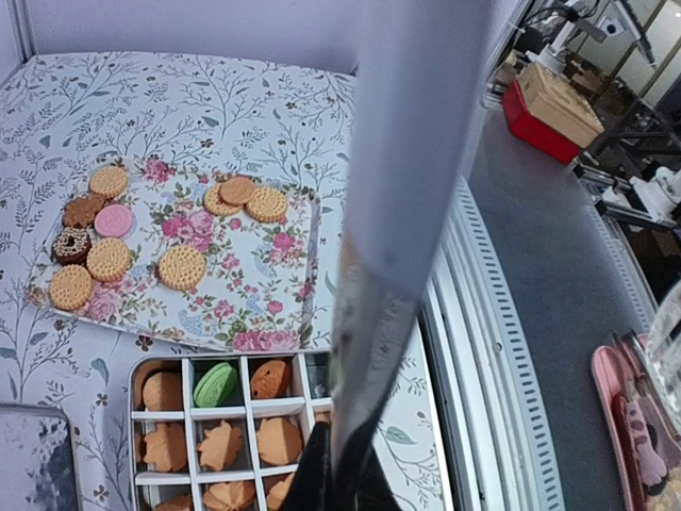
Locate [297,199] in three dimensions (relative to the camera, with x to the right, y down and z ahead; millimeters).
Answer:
(-48, -61, 433)

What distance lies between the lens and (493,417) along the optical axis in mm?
338

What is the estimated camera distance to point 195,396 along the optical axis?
0.804 feet

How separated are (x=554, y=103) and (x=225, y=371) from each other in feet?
2.499

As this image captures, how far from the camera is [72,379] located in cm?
25.2

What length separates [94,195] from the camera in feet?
1.147

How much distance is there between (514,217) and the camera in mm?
534

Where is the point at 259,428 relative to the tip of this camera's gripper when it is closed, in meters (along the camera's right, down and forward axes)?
(-0.063, 0.089, 0.167)

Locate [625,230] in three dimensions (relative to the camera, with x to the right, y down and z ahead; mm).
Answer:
(665, -46, 657)

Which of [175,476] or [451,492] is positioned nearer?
[175,476]

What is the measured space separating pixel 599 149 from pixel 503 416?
3.732 m

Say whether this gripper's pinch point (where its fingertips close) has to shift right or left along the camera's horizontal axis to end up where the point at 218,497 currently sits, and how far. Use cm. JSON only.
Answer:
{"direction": "left", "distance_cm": 8.5}

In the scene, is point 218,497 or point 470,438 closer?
point 218,497

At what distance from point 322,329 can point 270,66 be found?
50.1 cm

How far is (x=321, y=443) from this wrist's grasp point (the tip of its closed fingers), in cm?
1.7

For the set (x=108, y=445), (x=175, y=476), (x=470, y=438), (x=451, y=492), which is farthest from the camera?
(x=470, y=438)

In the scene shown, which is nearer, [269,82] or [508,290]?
[508,290]

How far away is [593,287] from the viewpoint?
500 mm

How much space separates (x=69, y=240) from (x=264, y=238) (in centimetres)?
21.4

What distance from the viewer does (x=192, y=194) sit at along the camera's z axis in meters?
0.396

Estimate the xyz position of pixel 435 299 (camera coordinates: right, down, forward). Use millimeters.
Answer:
(113, 56, 405)

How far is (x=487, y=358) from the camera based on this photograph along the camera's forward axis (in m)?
0.377

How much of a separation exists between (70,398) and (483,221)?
549 mm

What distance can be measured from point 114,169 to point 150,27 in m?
0.372

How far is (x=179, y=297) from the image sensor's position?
0.325m

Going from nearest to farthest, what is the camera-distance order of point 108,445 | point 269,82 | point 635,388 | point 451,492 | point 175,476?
point 175,476, point 108,445, point 451,492, point 635,388, point 269,82

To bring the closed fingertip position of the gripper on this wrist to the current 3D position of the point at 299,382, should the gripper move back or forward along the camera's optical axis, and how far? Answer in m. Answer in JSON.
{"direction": "forward", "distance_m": 0.178}
